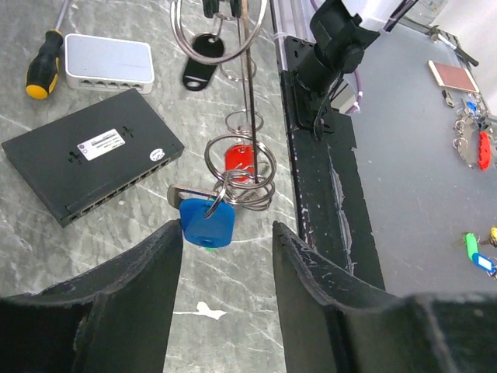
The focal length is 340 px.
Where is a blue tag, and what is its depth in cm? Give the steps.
Position in the image: (208, 231)
Opposite edges: (181, 220), (233, 226)
Apparent size = √((233 - 181)² + (226 - 220)²) = 52 px
Physical size ≈ 2.4 cm
Distance from the camera = focal length · physical size / apparent size = 340 · 2.4 / 52 = 15.7 cm
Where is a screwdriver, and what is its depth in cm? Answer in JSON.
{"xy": [43, 66], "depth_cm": 37.4}
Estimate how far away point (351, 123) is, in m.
0.58
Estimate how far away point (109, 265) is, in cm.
9.4
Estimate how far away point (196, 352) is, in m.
0.34
